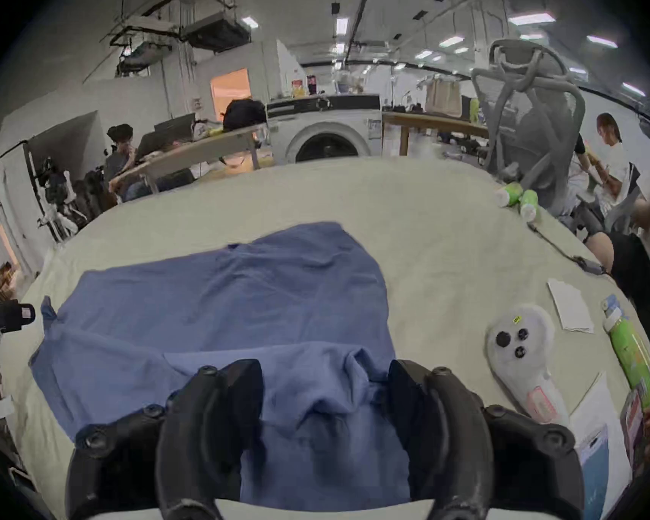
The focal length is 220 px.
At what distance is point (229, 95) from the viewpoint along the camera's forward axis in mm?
4357

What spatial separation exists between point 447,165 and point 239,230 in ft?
2.530

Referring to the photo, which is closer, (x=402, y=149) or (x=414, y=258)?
(x=414, y=258)

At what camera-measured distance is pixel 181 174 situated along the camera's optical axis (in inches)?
53.08

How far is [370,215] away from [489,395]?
1.047 feet

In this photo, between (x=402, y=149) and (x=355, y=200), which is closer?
(x=355, y=200)

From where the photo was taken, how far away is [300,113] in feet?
3.021

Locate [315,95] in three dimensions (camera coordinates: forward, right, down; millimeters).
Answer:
(879, -45, -819)

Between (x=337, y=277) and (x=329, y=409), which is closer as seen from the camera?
(x=329, y=409)

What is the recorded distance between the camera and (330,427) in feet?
0.351

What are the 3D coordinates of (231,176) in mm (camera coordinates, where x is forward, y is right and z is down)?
(769, -372, -333)

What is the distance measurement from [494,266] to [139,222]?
0.889 meters

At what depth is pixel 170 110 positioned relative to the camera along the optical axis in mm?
3731

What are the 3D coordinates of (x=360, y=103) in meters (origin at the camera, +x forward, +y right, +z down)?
(0.891, 0.177, -0.781)

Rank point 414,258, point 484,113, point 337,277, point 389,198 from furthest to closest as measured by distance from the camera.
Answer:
point 484,113, point 389,198, point 414,258, point 337,277

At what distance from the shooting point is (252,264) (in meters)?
0.227

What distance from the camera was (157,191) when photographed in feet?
3.822

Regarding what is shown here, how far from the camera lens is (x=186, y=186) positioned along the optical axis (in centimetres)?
80.6

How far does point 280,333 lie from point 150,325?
0.172m

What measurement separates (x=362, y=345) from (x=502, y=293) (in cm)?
19.2

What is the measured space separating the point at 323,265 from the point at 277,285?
5.5cm

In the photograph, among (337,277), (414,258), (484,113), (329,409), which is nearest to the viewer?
(329,409)

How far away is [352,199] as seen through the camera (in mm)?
433
